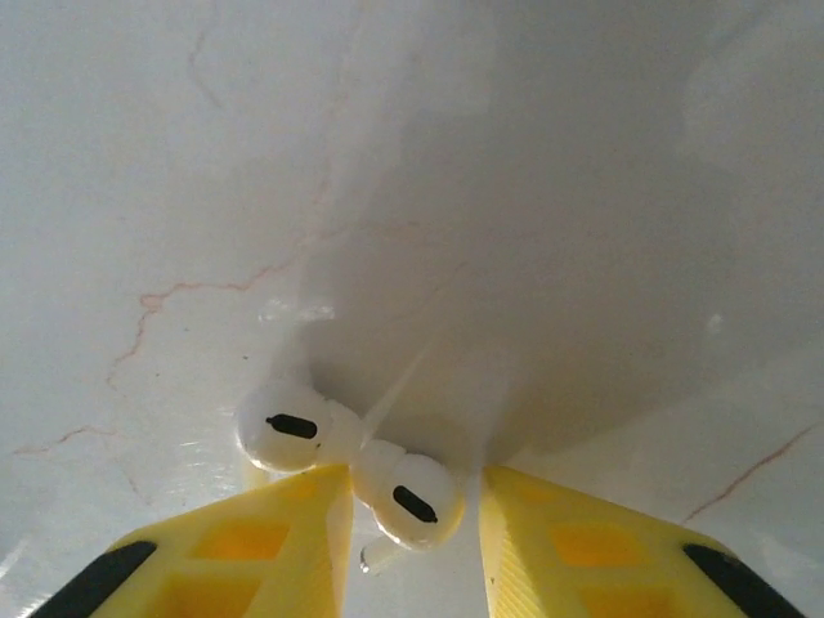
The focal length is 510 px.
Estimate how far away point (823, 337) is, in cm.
6.4
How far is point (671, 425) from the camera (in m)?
0.08
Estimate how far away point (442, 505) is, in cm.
8.7
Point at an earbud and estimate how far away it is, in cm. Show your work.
Pixel: (292, 430)
Edges: (237, 426), (361, 426)
Span in pixels = 361 - 237 = 124 px
Physical span ~ 2.2 cm
Depth = focal length * physical span / span in pixels = 510 * 2.2 / 124 = 9.0 cm
